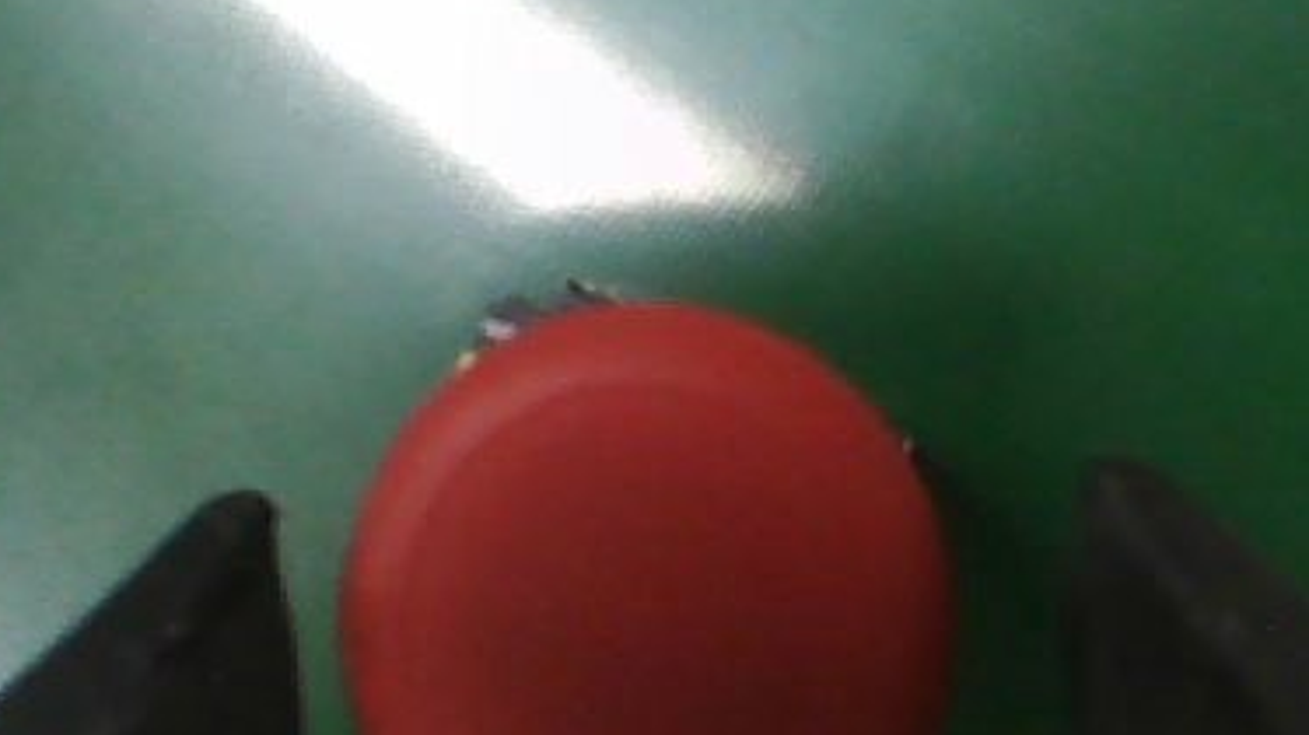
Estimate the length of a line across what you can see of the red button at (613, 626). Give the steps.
True size ≈ 4.1 cm
Endpoints: (341, 626), (950, 626)
Size in the image = 950 - 341 = 609 px
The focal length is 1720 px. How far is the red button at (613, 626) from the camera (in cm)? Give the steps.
Distance = focal length * true size / size in the image = 1720 * 4.1 / 609 = 11.6 cm
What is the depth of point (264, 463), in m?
0.181
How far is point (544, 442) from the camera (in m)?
0.114
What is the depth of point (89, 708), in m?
0.086
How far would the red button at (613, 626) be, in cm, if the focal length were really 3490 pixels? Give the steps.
Distance = focal length * true size / size in the image = 3490 * 4.1 / 609 = 23.5 cm
